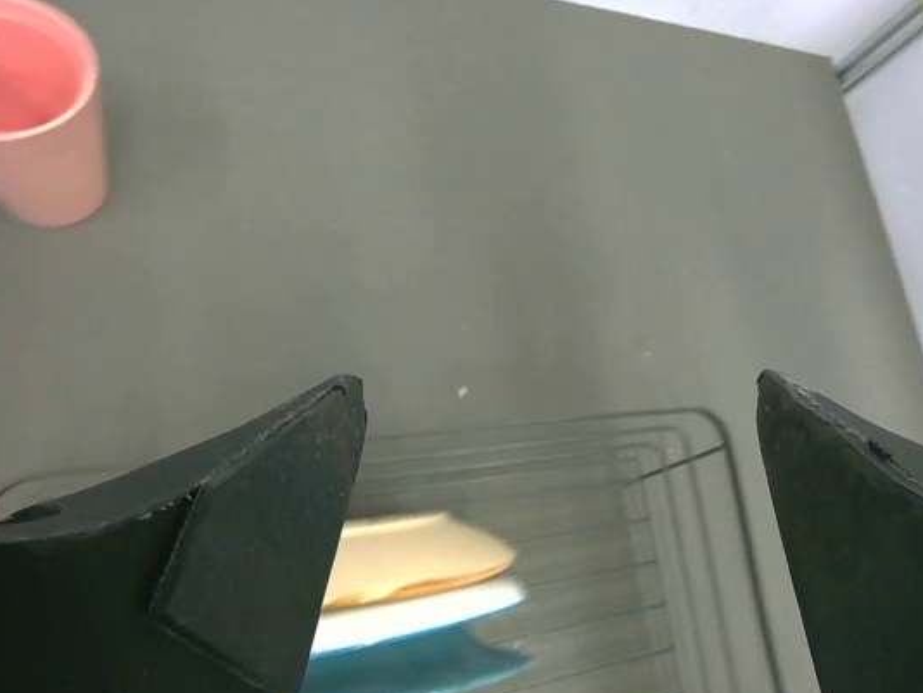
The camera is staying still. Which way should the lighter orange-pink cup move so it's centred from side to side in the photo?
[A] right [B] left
[A] right
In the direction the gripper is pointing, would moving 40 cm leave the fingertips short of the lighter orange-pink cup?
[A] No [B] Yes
[A] No
